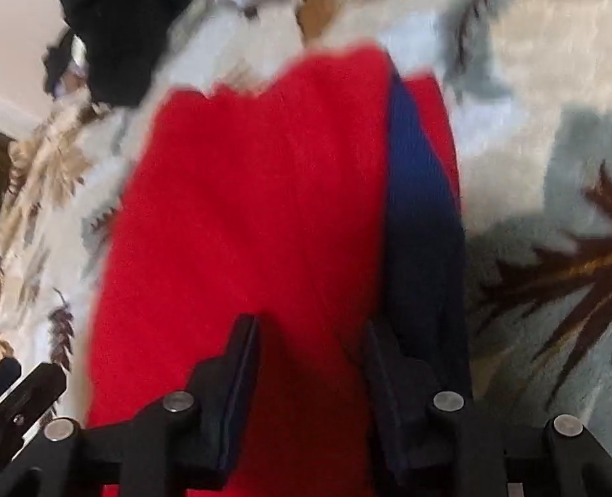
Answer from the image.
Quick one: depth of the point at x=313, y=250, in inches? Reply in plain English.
The depth of the point at x=313, y=250 is 5.3in.
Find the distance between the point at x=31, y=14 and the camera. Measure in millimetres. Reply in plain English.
The point at x=31, y=14 lies at roughly 735mm from the camera.
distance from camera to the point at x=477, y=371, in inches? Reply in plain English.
Looking through the camera, the point at x=477, y=371 is about 5.3in away.
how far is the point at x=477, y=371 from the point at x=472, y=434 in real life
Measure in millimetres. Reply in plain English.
The 3D distance between the point at x=472, y=434 and the point at x=477, y=371 comes to 75mm.
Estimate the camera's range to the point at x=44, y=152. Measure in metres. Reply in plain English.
The z-distance from the camera to the point at x=44, y=152 is 0.635m.
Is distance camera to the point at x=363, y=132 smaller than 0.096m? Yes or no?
No
